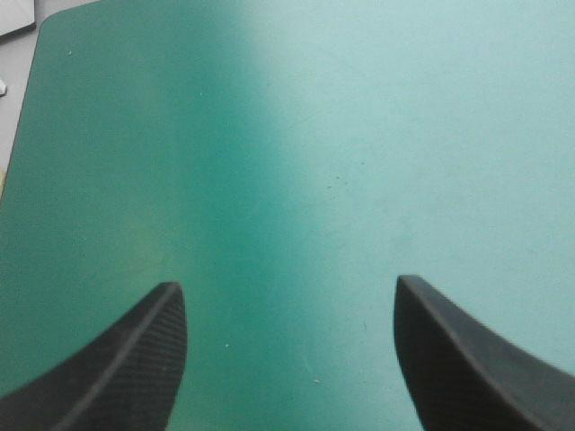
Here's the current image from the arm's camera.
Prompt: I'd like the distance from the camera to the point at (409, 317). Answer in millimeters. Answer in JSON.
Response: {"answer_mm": 105}

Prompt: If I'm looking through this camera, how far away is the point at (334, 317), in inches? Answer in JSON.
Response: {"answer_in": 14.0}

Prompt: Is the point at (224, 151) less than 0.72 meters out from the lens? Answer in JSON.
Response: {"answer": true}

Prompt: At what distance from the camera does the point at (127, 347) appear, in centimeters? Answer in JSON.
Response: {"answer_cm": 8.5}

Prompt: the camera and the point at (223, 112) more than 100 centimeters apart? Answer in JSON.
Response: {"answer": false}

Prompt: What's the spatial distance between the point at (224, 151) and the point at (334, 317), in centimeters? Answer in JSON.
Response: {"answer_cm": 21.1}

